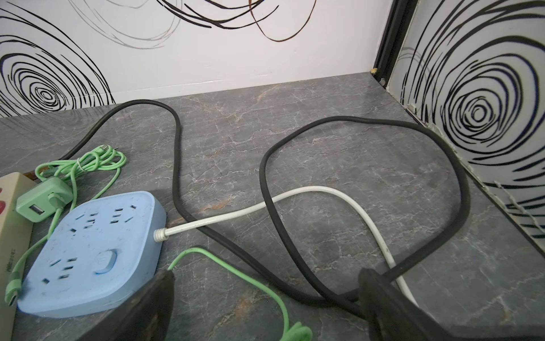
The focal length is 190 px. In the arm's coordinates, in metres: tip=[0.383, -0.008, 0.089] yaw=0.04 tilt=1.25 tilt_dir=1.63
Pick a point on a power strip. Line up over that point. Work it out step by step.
Power strip: at (95, 263)
Spot straight below the gripper: (273, 314)
Gap right in the picture ~ -0.145 m
Gap up in the picture ~ 0.027 m
Picture right, in the arm's axes = (cos(yaw), sin(yaw)) = (cos(0.04), sin(0.04)) = (0.999, 0.040)
Picture up, in the arm's axes = (-sin(yaw), cos(yaw)) = (-0.040, 0.999)
Move = gap right * picture right + gap up * picture up = -0.145 * (0.999, 0.040) + 0.027 * (-0.040, 0.999) = (-0.146, 0.021) m
Goal = tip + move = (0.383, -0.008) + (-0.146, 0.021) = (0.237, 0.013) m
Distance to move = sqrt((-0.146)**2 + 0.021**2) = 0.148 m
Lined up to begin with (within 0.02 m)? 0.148 >= 0.02, so no
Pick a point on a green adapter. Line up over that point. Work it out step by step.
Green adapter: at (50, 195)
Spot straight below the gripper: (273, 314)
Gap right in the picture ~ -0.244 m
Gap up in the picture ~ 0.096 m
Picture right, in the arm's axes = (cos(yaw), sin(yaw)) = (cos(0.04), sin(0.04)) = (0.999, 0.040)
Picture up, in the arm's axes = (-sin(yaw), cos(yaw)) = (-0.040, 0.999)
Move = gap right * picture right + gap up * picture up = -0.244 * (0.999, 0.040) + 0.096 * (-0.040, 0.999) = (-0.248, 0.086) m
Goal = tip + move = (0.383, -0.008) + (-0.248, 0.086) = (0.135, 0.078) m
Distance to move = sqrt((-0.248)**2 + 0.086**2) = 0.262 m
Lined up to begin with (within 0.02 m)? 0.262 >= 0.02, so no
